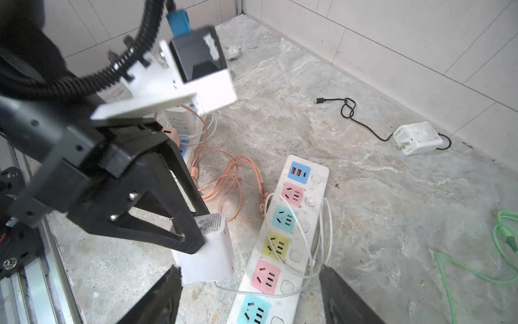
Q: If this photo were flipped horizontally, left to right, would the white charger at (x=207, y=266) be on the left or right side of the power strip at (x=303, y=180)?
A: right
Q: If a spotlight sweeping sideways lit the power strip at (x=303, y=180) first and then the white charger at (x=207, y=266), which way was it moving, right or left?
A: left
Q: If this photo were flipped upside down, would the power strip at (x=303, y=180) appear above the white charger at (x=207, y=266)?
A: no
